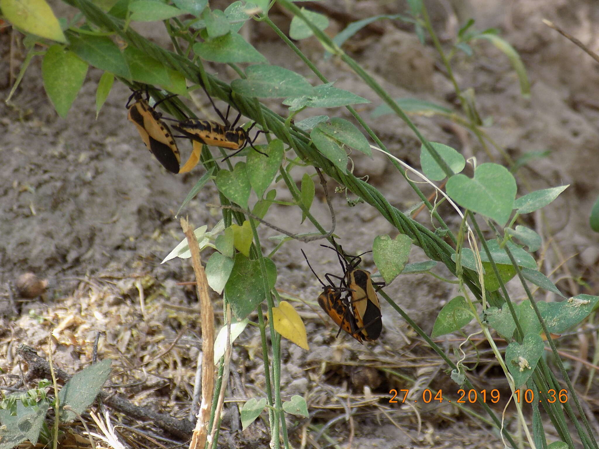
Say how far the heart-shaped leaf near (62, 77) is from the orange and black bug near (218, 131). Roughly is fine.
Roughly 4 cm.
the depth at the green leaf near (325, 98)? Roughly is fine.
Roughly 19 cm.
